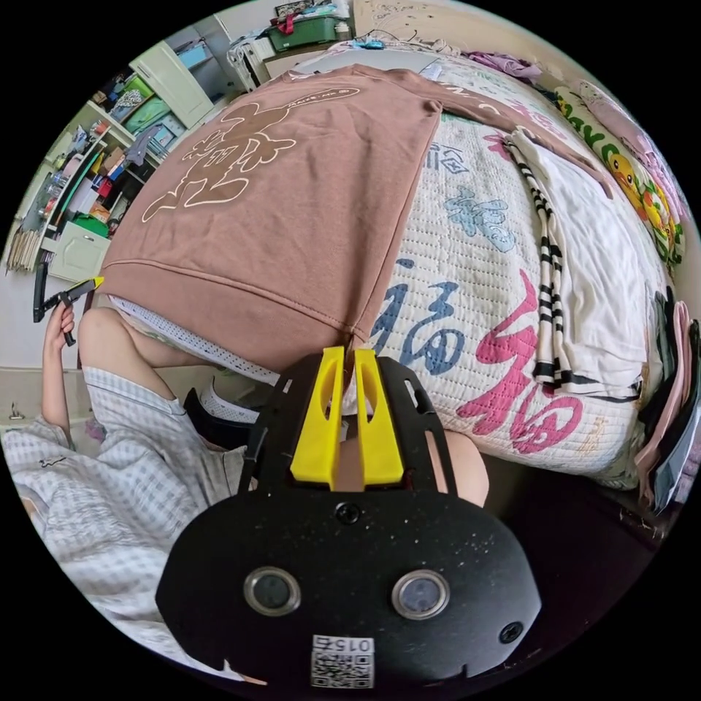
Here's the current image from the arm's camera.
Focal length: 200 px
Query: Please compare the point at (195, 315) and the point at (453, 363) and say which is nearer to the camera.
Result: the point at (453, 363)
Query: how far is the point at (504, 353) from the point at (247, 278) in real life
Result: ~0.324 metres
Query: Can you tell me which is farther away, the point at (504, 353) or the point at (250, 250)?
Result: the point at (250, 250)
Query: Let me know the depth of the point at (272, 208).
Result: ~0.231 metres
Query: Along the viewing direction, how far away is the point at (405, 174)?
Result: ~0.217 metres
